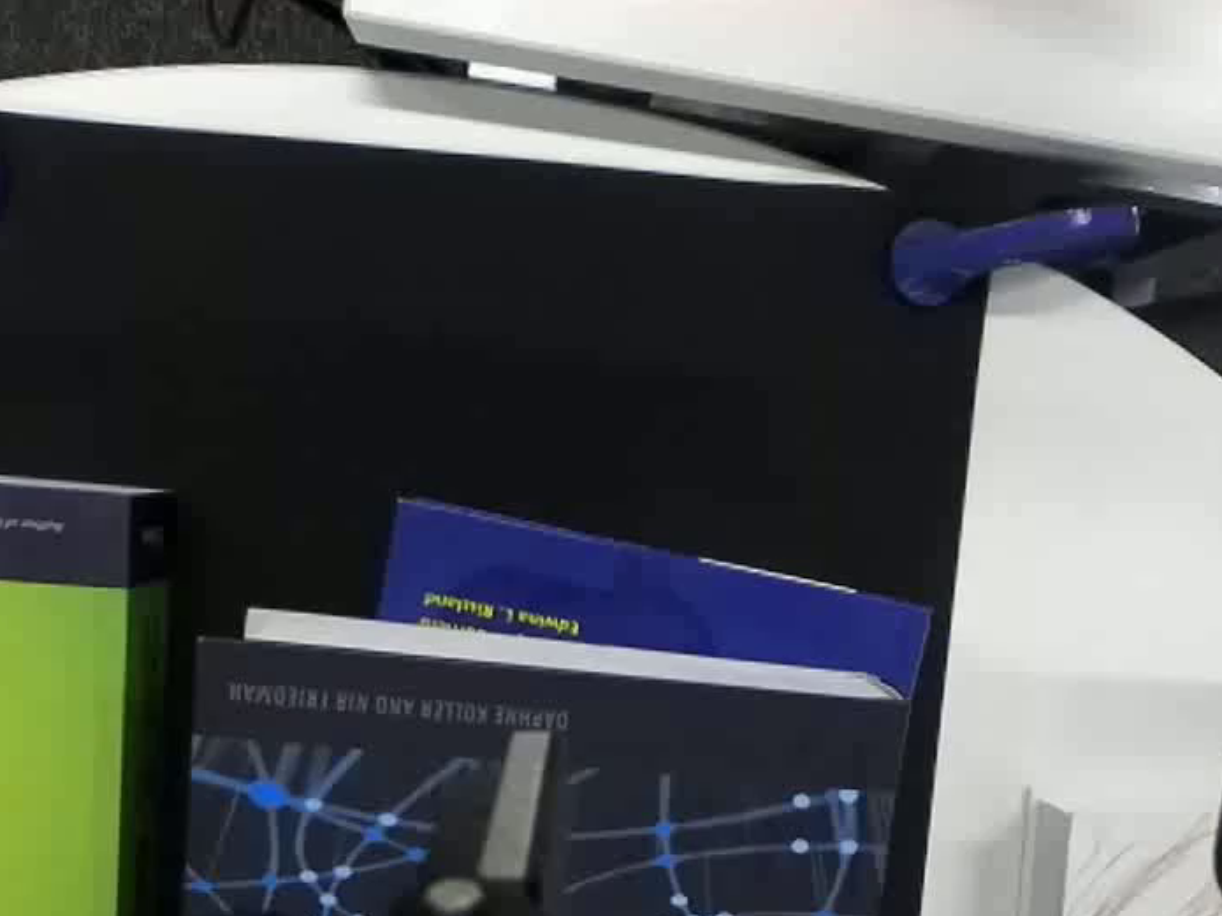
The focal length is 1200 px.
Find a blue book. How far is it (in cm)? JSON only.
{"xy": [501, 574], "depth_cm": 39.9}
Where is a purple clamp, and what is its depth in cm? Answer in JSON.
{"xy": [1064, 239], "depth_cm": 41.1}
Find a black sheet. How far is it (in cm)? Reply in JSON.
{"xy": [298, 327], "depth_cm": 41.9}
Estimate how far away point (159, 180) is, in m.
0.409
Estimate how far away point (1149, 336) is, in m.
0.443
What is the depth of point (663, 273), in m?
0.424
